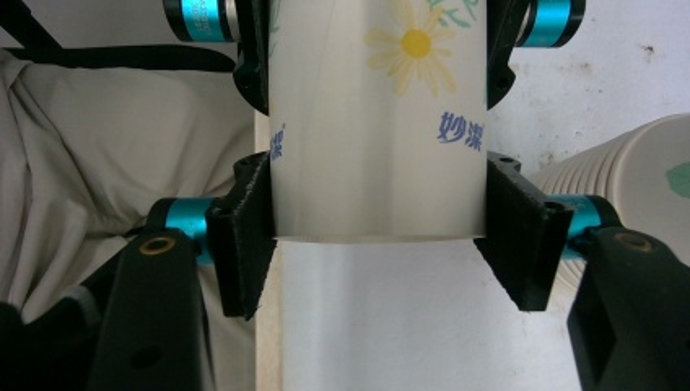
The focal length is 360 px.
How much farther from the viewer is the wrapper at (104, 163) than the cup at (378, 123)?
11.2in
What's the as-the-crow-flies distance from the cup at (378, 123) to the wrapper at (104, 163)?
14.9in
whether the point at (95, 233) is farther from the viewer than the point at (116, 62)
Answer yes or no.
No
